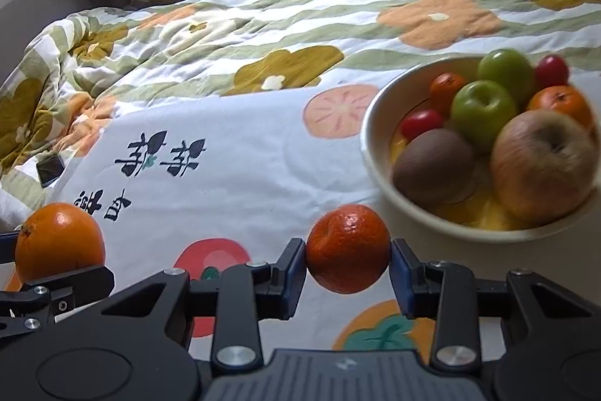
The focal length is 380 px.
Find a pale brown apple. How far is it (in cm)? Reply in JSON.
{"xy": [545, 157], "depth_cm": 19.5}
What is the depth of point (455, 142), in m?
0.253
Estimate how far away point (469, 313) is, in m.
0.071
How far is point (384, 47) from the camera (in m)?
0.761
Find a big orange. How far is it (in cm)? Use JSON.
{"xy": [349, 240], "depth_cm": 12.6}
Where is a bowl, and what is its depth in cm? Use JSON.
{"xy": [408, 91], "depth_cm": 32.9}
